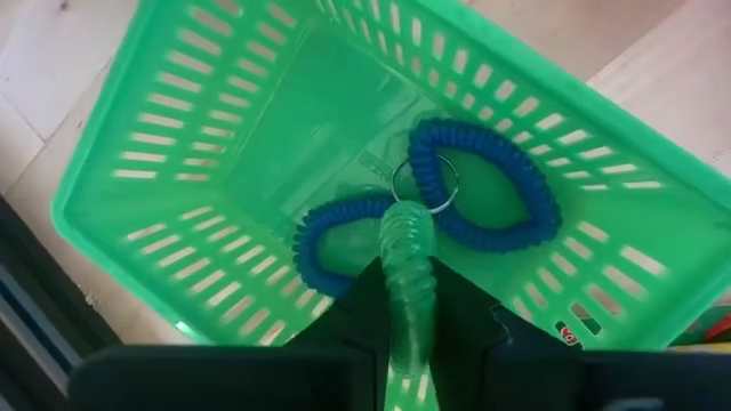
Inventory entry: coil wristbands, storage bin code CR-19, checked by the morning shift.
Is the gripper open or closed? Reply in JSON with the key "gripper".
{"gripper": "closed"}
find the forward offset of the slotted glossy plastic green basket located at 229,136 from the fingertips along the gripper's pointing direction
Something like 5.1 cm.
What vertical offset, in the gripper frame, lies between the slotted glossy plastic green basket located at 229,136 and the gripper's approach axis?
Offset is 3.2 cm up.
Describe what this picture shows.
A dark gripper holds a translucent green coil over a slotted green plastic basket, with blue coils and a metal ring also in view.
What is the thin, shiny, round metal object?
a key ring
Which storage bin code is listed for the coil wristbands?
The storage bin code listed is CR-19.
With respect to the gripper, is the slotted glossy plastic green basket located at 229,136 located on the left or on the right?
Left.
